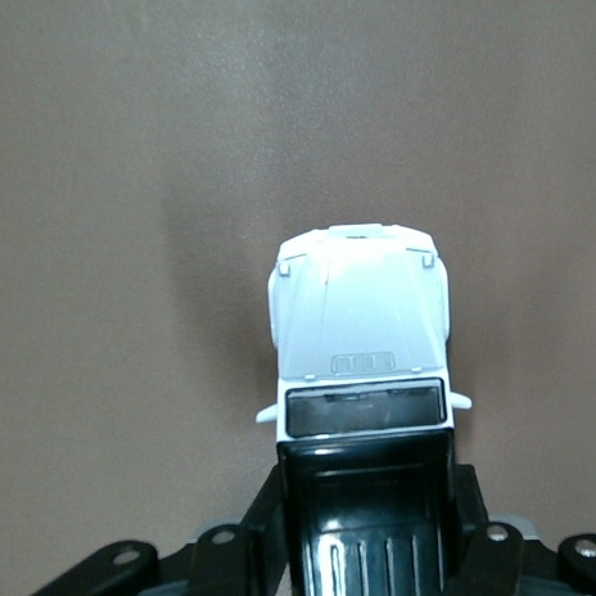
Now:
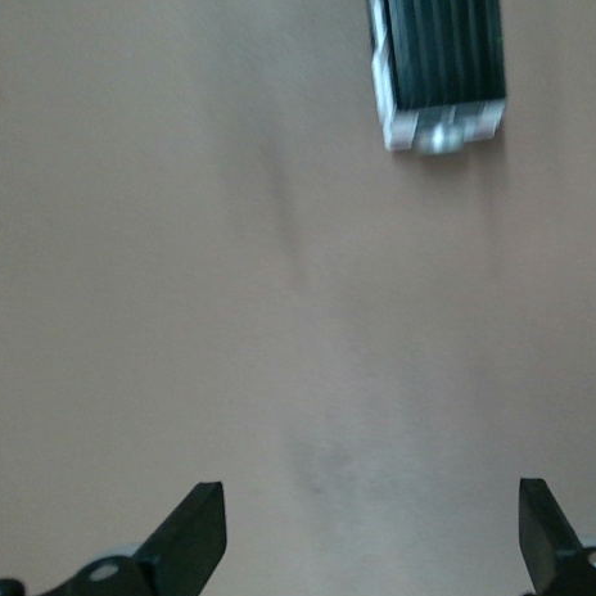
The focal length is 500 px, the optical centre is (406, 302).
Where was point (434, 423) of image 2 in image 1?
out of view
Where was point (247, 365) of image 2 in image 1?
out of view
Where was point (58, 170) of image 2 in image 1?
out of view
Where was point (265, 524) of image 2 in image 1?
out of view
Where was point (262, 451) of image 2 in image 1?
out of view
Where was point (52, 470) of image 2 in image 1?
out of view
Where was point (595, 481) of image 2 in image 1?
out of view
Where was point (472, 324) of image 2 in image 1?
out of view
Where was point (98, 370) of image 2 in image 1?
out of view
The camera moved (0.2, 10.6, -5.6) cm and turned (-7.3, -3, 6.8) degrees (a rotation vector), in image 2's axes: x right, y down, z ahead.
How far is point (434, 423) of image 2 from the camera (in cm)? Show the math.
Same point in image 1: out of view, so can't triangulate
Estimated depth ≈ 26.6 cm
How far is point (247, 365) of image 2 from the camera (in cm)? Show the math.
Same point in image 1: out of view, so can't triangulate
Estimated depth ≈ 25.2 cm
